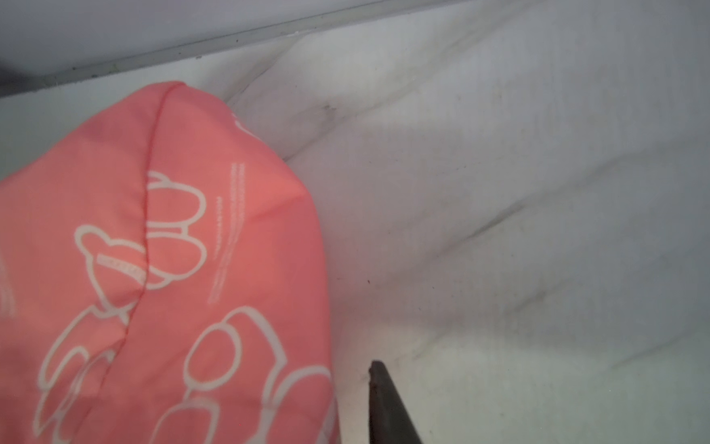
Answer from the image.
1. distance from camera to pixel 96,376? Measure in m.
0.116 metres
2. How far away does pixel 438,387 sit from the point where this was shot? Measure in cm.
12.6 centimetres
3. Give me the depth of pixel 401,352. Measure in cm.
13.2 centimetres
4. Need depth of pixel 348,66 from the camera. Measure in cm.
16.2 centimetres
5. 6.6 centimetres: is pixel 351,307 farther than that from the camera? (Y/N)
Y
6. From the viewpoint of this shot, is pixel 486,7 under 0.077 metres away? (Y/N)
N
